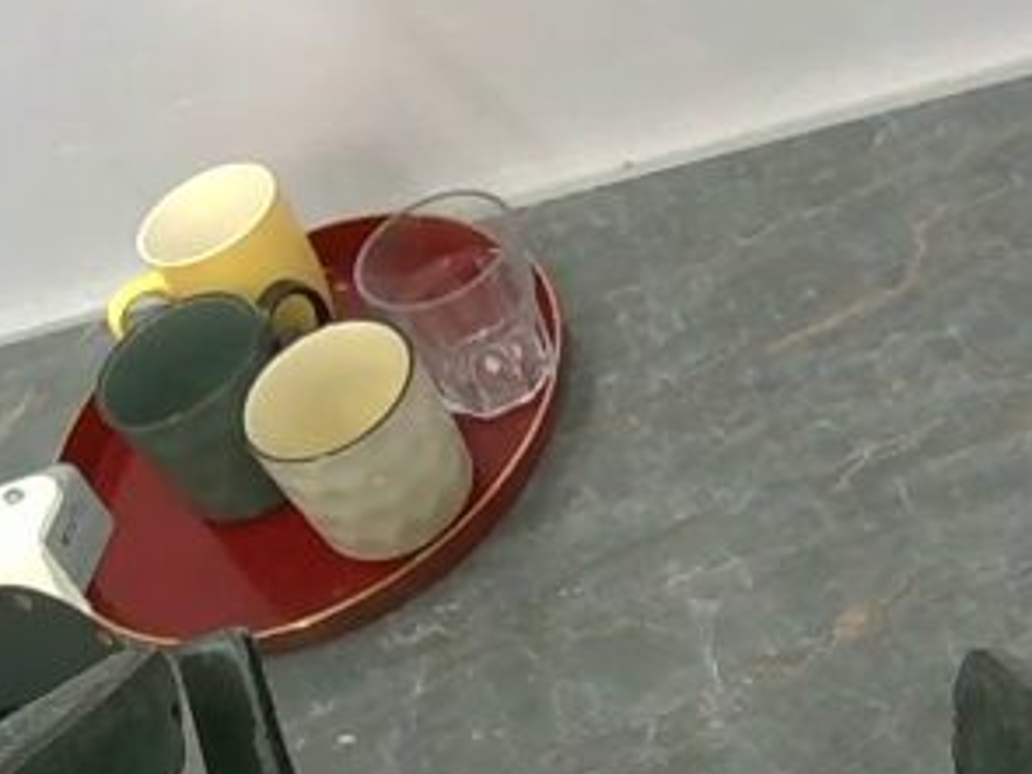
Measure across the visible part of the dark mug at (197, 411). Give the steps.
Actual size ≈ 10.0 cm
Endpoints: (177, 489), (228, 296)
Size in the image = √((228 - 177)² + (489 - 296)²) = 200 px
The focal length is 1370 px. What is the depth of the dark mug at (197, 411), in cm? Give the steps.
Depth = focal length × actual size / size in the image = 1370 × 10.0 / 200 = 68.5 cm
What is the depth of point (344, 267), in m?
0.791
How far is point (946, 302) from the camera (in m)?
0.661
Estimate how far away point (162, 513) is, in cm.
74.5
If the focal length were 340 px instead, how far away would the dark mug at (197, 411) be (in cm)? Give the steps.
Depth = focal length × actual size / size in the image = 340 × 10.0 / 200 = 17.0 cm
